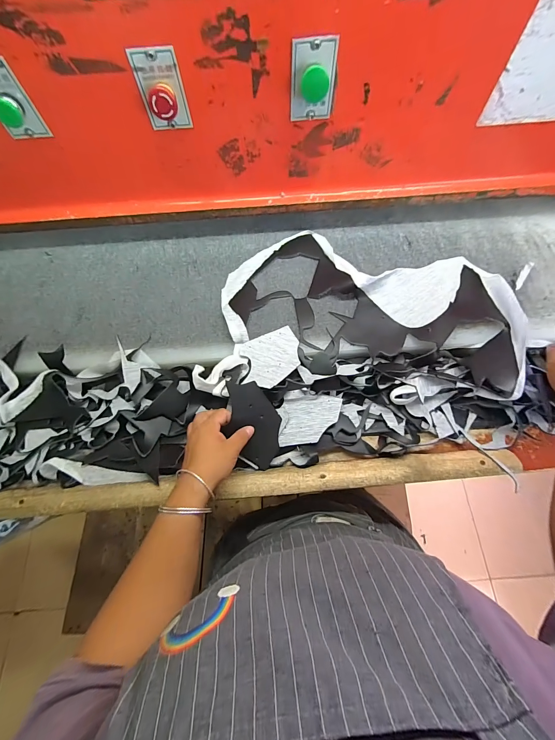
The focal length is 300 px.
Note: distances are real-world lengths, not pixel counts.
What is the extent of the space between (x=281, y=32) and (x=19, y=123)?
1.264 ft

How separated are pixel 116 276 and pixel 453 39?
63.9 cm

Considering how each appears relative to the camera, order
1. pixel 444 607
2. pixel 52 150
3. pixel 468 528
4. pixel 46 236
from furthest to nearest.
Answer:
1. pixel 468 528
2. pixel 46 236
3. pixel 52 150
4. pixel 444 607

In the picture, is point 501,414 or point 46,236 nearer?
point 501,414

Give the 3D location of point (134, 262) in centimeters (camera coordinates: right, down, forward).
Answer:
(-29.0, -22.0, 60.3)

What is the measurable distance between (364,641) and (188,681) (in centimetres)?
11.0

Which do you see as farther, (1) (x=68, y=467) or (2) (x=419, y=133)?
(2) (x=419, y=133)

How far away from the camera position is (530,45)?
1.313ft

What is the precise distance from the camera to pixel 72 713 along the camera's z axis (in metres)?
0.224

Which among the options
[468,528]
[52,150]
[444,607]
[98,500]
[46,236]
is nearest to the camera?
[444,607]

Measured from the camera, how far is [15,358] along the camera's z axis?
0.523 meters

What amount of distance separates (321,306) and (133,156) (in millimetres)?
408

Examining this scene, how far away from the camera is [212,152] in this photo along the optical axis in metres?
0.492

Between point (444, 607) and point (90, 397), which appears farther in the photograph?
point (90, 397)

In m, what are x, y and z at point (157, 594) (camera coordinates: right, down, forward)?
(-0.122, 0.229, 0.302)

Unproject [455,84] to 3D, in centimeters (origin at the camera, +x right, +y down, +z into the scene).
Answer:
(26.1, -41.9, 43.4)

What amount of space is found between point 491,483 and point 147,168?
1651 mm

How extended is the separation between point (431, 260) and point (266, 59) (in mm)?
428

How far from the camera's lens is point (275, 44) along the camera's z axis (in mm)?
379

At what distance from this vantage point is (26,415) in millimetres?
487

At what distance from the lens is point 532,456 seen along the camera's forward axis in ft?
1.537

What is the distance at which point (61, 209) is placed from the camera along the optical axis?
0.554m

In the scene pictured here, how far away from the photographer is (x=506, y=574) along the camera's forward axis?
1191 mm
